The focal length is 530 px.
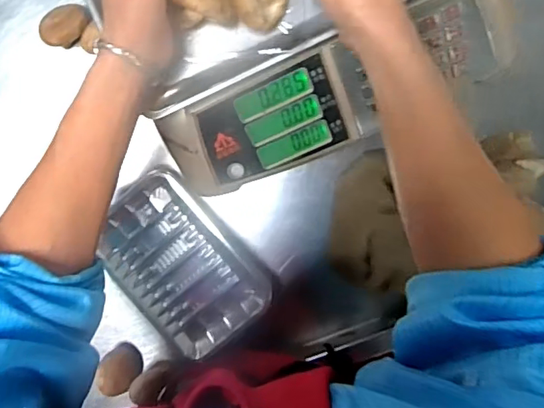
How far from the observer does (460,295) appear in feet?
1.112

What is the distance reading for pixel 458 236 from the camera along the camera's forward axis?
0.367 meters

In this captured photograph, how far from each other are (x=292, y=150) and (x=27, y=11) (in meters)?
0.328

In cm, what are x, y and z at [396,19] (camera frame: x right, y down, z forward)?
(7.8, -12.2, 35.6)

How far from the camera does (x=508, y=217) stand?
363 mm

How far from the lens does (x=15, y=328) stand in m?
0.298

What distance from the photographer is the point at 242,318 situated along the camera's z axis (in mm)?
547

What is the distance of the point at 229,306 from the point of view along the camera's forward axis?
1.813ft

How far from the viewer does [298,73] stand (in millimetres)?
490

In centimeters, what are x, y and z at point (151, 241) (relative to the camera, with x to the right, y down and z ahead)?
(-13.1, 3.8, 55.0)

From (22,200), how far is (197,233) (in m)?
0.230

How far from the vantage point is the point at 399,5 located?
0.359 metres

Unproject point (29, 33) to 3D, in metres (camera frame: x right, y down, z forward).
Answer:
(-0.270, -0.189, 0.544)

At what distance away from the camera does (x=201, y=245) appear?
1.814 ft
